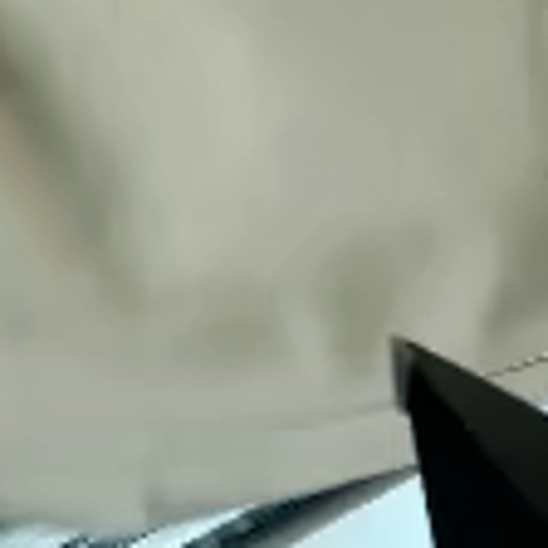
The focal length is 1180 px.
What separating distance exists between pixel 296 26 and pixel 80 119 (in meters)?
0.062

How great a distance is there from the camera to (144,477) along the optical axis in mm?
322

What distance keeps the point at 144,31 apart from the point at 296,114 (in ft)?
0.153

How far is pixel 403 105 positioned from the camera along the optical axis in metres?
0.321

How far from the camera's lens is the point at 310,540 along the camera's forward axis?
34.9cm

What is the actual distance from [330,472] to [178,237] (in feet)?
0.280

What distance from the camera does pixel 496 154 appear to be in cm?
33.3

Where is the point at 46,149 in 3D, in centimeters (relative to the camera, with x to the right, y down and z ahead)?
(-5.7, -3.1, 28.9)

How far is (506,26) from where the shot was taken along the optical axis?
329 mm

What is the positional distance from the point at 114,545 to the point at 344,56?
14.7 cm

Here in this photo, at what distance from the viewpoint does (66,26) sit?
28.1 centimetres

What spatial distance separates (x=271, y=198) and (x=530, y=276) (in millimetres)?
82

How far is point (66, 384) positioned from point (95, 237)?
40mm

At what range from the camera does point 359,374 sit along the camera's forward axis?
0.329 m

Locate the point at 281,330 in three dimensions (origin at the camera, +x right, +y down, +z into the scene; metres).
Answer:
(0.002, 0.015, 0.319)

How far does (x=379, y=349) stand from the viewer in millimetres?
329

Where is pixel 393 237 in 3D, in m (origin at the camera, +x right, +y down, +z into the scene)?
(0.032, -0.010, 0.326)

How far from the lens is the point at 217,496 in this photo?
33.2 centimetres
